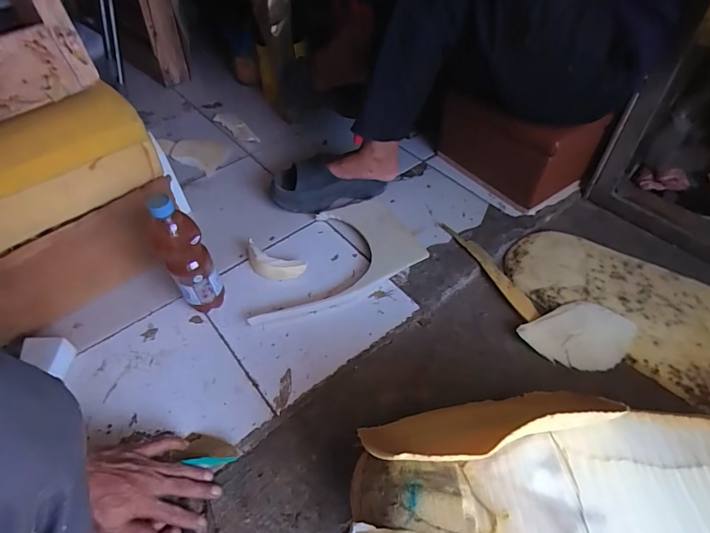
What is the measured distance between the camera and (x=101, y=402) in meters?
0.609

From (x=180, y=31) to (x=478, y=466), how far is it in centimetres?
115.9

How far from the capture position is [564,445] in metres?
0.467

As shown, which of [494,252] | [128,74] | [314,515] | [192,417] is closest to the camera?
[314,515]

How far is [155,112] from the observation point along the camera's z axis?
107.7 cm

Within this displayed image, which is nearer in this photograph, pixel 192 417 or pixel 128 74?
pixel 192 417

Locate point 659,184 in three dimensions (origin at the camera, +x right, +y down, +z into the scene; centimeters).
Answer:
(60.8, -16.3, 86.1)

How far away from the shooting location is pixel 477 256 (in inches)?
31.50

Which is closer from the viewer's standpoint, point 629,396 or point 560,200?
point 629,396

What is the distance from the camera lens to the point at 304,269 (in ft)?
2.447

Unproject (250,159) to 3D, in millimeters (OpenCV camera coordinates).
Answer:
(-243, -246, 966)

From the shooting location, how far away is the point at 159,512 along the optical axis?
0.496 meters

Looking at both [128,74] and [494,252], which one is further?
[128,74]

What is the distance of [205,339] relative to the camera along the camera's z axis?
689 millimetres

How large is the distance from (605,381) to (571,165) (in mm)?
422

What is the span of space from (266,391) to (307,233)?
324 millimetres

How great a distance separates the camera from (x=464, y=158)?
0.943 metres

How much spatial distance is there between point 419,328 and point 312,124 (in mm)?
553

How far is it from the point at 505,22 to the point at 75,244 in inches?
30.35

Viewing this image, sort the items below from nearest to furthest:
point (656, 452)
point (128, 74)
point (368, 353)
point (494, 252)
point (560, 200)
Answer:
point (656, 452) < point (368, 353) < point (494, 252) < point (560, 200) < point (128, 74)

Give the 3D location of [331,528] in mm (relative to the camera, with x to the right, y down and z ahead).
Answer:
(-30, 325, 522)

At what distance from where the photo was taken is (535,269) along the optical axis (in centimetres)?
77.6

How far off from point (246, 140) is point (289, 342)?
554 mm
